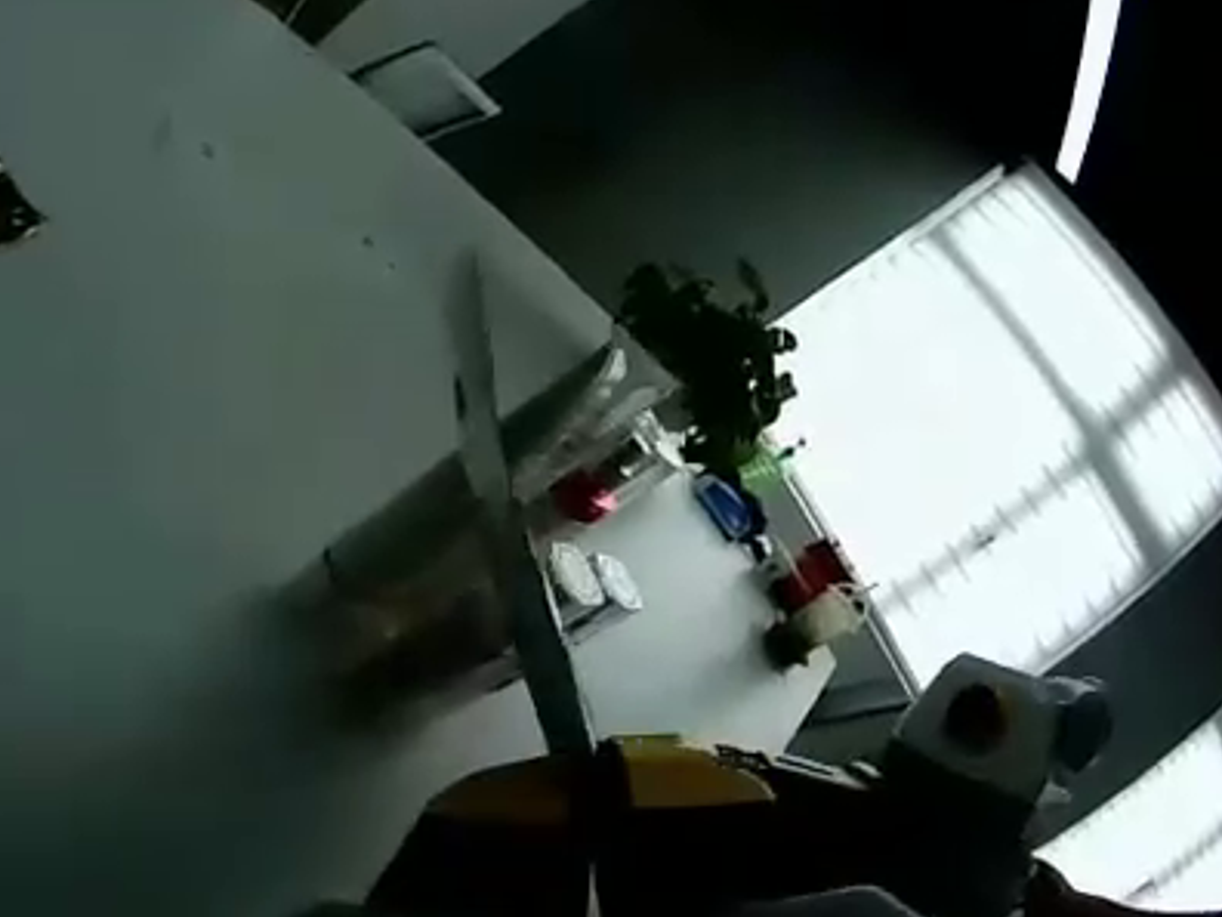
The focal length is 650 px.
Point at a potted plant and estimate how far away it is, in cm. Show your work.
Location: (723, 347)
Opposite edges: (678, 269), (760, 438)
Apparent size = √((760 - 678)² + (438 - 269)²) = 188 px
Actual size ≈ 32.0 cm
Distance from the camera = focal length · actual size / apparent size = 650 · 32.0 / 188 = 110.6 cm
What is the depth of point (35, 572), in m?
0.16
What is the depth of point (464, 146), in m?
3.35
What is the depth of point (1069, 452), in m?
2.00
